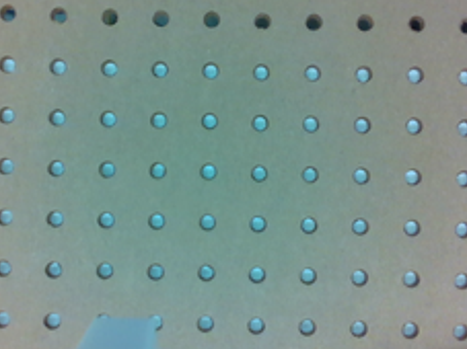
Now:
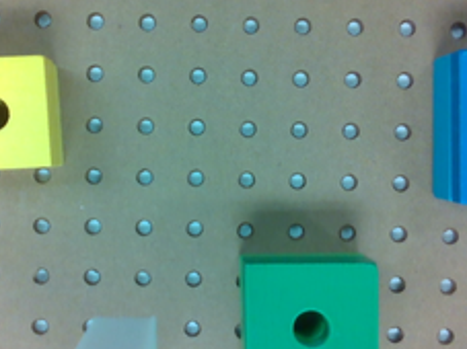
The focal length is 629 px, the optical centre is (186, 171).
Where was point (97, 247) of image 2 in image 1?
out of view
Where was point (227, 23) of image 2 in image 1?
out of view
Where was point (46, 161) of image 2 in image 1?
out of view
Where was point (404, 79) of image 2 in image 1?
out of view
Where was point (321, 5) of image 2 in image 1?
out of view
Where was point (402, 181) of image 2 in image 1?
out of view
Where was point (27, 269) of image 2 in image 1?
out of view
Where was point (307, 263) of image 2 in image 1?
out of view
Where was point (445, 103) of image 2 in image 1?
out of view
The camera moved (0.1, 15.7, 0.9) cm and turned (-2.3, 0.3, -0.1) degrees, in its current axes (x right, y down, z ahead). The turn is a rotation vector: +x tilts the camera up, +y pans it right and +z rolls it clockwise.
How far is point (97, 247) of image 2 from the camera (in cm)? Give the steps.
Match in image 1: out of view, so can't triangulate
Depth by eye ≈ 30.4 cm
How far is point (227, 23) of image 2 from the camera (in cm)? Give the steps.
Match in image 1: out of view, so can't triangulate
Depth by eye ≈ 30.0 cm
